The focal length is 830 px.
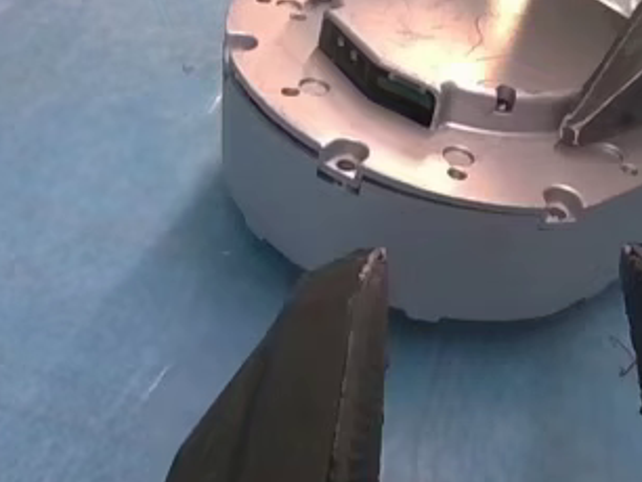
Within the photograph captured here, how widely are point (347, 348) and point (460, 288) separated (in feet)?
0.219

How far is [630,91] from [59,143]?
121 millimetres

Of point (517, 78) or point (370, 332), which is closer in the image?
point (370, 332)

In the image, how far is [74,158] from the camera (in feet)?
0.599

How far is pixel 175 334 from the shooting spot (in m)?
0.146

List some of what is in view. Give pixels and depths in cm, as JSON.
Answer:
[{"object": "motor housing", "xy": [447, 210], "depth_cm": 12.6}]

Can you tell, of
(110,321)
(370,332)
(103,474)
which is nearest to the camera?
(370,332)

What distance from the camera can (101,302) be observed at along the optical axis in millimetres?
151

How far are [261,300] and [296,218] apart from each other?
2.0cm

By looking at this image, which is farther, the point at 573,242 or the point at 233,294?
the point at 233,294

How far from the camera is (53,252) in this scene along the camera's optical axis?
0.159 metres

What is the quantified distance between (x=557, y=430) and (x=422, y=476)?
0.026 meters

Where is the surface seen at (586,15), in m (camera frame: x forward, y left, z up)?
(0.159, -0.054, 0.045)

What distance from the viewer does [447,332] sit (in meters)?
0.152

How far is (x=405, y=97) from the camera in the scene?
0.454ft

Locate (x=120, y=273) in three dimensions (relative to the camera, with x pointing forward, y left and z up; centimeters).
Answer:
(15.7, 3.6, -0.6)

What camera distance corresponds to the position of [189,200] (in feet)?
0.573

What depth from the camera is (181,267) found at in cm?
15.9
